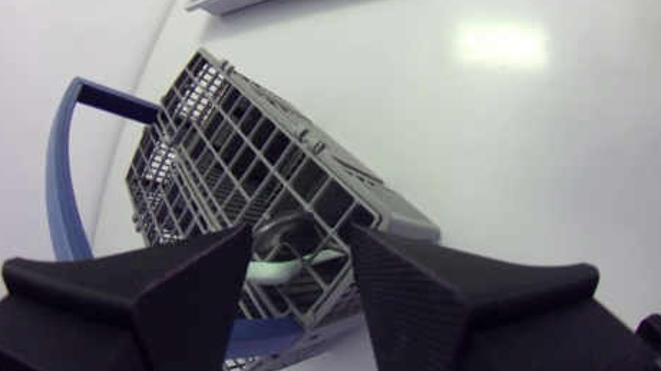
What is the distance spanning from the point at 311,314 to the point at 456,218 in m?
0.138

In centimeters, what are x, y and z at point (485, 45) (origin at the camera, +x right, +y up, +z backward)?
(13.1, 11.1, -22.9)

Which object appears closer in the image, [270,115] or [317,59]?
[270,115]

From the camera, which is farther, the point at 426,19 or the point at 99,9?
the point at 99,9

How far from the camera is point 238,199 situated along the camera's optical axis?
0.582 feet

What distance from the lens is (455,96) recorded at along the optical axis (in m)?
0.239

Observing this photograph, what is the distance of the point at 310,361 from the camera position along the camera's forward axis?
26.1cm

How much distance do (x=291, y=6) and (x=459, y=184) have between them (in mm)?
301

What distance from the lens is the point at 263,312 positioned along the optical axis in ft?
0.491

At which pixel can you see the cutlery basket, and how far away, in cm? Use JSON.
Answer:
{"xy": [273, 158], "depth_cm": 17.1}

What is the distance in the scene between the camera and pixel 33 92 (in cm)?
41.3

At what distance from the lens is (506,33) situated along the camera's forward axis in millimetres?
220

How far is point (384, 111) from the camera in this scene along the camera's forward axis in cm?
27.2

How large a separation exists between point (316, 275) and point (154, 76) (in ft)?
1.942

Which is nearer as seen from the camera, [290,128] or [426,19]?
[290,128]

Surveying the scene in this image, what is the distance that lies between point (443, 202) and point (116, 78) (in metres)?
0.676

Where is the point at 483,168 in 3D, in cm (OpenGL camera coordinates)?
(11.2, 1.0, -21.9)

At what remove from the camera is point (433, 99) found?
24.9cm
